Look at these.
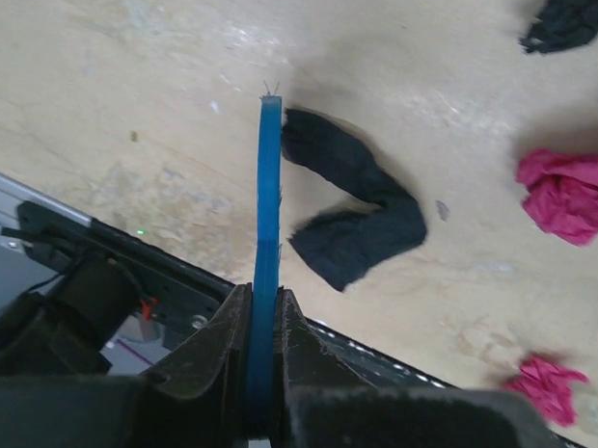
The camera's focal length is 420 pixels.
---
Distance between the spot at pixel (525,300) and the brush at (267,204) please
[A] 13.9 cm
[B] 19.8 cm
[B] 19.8 cm
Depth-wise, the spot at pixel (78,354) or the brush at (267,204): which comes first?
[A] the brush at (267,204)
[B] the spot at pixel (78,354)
[A] the brush at (267,204)
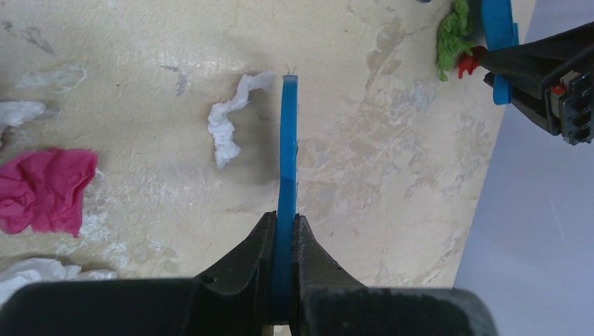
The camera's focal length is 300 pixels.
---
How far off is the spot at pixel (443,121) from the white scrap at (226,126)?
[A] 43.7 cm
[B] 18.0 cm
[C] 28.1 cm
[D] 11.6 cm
[C] 28.1 cm
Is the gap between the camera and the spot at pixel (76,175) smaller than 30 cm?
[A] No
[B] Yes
[B] Yes
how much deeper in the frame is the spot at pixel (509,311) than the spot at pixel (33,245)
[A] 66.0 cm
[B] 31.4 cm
[B] 31.4 cm
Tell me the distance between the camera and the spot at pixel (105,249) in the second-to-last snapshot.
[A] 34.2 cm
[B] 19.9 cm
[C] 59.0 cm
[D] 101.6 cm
[A] 34.2 cm
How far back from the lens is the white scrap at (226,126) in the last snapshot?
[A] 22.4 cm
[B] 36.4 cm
[A] 22.4 cm
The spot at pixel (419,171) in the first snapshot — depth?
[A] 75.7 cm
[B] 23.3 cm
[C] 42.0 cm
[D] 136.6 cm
[B] 23.3 cm
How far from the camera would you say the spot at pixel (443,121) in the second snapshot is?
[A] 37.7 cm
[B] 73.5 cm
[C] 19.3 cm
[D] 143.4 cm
[A] 37.7 cm
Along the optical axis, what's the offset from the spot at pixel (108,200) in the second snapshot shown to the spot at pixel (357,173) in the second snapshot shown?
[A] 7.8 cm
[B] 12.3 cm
[B] 12.3 cm
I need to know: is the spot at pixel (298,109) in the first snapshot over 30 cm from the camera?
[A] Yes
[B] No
[B] No
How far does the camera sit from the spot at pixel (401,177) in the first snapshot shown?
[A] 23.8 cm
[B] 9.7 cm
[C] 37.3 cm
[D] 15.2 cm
[A] 23.8 cm
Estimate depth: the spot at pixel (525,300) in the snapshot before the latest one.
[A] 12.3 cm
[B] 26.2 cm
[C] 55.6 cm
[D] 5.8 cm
[B] 26.2 cm
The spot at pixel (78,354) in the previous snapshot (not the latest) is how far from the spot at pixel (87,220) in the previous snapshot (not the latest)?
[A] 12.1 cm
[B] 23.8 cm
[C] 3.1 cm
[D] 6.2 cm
[A] 12.1 cm
